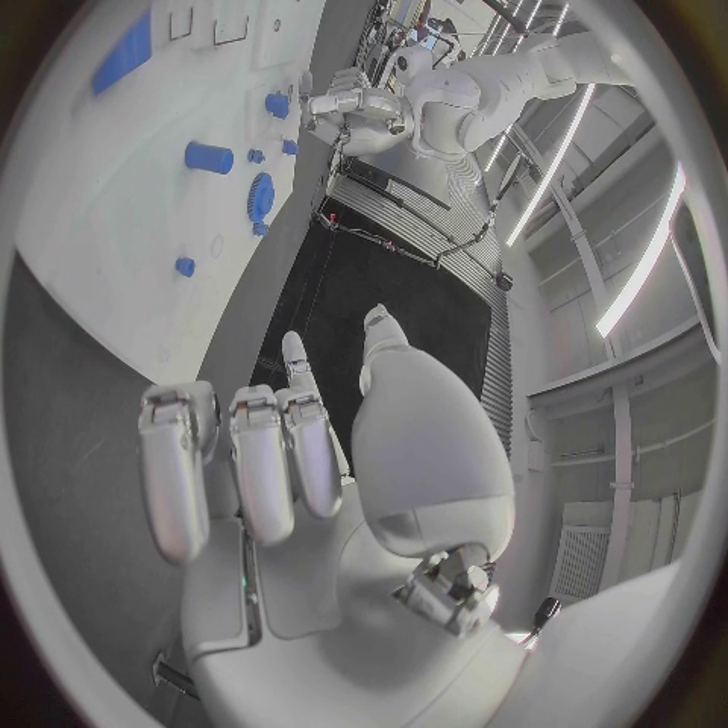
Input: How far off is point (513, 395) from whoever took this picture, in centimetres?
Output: I'd estimate 151.5 centimetres.
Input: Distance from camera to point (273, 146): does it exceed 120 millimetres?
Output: Yes.
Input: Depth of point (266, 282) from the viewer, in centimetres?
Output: Around 44.5 centimetres.
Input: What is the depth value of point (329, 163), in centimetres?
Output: Maybe 61.6 centimetres.
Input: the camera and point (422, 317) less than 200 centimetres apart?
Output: Yes.
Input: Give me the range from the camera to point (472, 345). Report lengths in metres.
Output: 1.205 metres from the camera.
